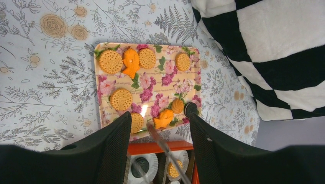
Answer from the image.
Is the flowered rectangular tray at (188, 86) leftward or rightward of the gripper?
Right

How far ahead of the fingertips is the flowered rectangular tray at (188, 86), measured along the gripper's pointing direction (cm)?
About 24.3cm

